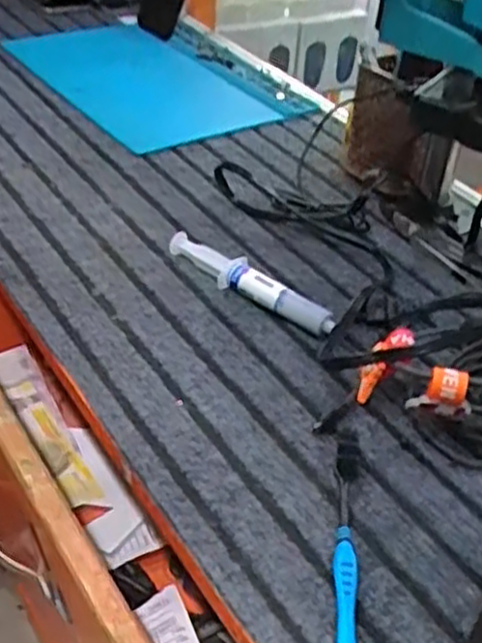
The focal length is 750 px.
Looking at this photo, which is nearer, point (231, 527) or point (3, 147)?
point (231, 527)

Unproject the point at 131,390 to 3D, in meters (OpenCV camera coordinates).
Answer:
(-0.073, 0.046, 0.501)

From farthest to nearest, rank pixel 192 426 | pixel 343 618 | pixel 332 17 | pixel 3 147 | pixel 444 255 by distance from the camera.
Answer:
pixel 332 17 → pixel 3 147 → pixel 444 255 → pixel 192 426 → pixel 343 618

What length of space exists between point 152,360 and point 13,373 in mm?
305

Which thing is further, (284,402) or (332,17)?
(332,17)

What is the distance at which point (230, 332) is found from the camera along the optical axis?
562 mm

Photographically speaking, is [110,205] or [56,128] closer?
[110,205]

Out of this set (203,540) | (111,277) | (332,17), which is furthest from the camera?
(332,17)

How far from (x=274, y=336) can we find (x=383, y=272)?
0.443ft

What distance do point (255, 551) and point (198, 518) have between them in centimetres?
3.8

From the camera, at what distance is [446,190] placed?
0.726 metres

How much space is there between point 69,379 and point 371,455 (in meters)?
0.205

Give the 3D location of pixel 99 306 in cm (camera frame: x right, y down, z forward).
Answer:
(-10.8, -1.1, 57.4)

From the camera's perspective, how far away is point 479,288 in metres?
0.635

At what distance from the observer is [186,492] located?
0.432 m

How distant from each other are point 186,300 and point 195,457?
16.6 cm

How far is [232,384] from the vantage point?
0.515m

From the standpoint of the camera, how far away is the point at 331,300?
62.9cm

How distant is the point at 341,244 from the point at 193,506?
12.89 inches

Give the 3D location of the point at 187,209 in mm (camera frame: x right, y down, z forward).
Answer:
(-50, -105, 722)

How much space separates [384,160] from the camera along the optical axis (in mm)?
751

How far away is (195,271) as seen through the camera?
616mm

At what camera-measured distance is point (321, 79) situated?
155.8 cm
